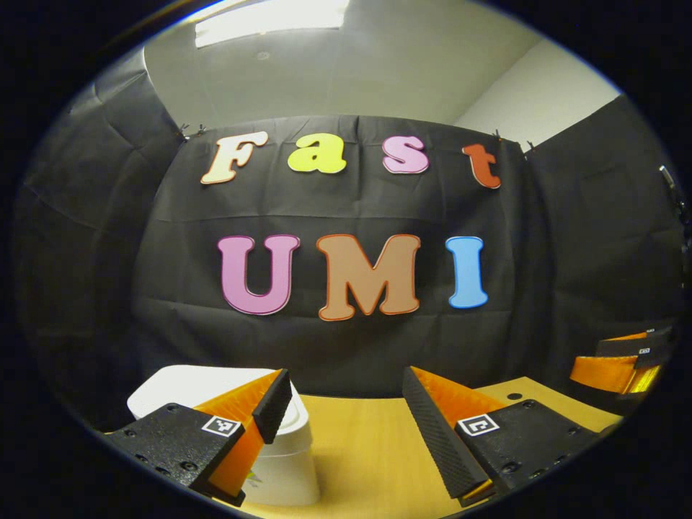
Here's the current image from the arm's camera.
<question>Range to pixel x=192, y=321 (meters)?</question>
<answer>I'd say 0.639 meters.</answer>
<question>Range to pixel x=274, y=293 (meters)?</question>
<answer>I'd say 0.677 meters.</answer>
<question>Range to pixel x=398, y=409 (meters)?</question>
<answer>I'd say 0.516 meters.</answer>
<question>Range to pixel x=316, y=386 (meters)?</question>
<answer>I'd say 0.640 meters.</answer>
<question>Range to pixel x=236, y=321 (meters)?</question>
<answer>I'd say 0.661 meters.</answer>
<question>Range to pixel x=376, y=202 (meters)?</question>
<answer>I'd say 0.747 meters.</answer>
